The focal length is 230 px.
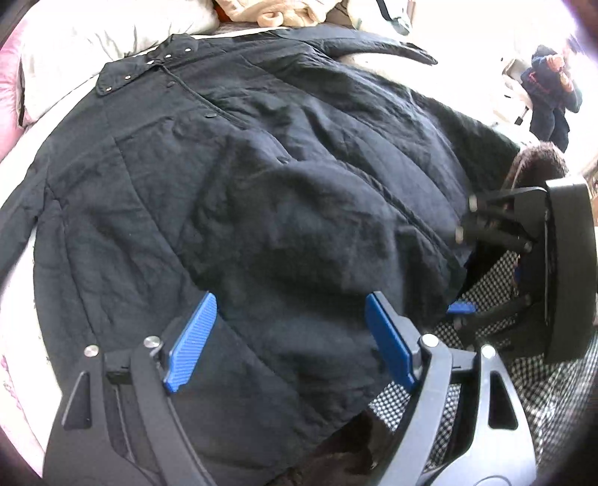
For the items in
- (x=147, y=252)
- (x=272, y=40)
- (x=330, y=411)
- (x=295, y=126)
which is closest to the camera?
(x=330, y=411)

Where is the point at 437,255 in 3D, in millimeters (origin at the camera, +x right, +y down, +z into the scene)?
(105, 12, 139)

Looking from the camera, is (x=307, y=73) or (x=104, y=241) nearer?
(x=104, y=241)

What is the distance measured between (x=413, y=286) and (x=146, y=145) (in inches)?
11.72

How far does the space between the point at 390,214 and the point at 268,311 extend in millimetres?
108

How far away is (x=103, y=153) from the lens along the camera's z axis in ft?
0.678

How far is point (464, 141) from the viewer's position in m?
0.240

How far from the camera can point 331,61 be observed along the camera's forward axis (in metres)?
0.315

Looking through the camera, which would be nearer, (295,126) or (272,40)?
(295,126)

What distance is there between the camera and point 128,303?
0.135 meters

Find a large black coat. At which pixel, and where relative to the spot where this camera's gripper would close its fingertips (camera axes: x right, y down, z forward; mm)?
(261,194), offset (-21, -68, 40)

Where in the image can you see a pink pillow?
[8, 94]

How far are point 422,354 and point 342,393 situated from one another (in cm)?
8.2

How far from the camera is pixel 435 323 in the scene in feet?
0.440

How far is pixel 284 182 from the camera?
0.171m

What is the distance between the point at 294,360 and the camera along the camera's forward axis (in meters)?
0.128

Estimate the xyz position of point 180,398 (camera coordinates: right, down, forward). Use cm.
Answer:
(-7.0, 10.3, 10.9)

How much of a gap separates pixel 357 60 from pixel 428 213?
1.177 ft

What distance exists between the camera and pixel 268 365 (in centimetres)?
12.5
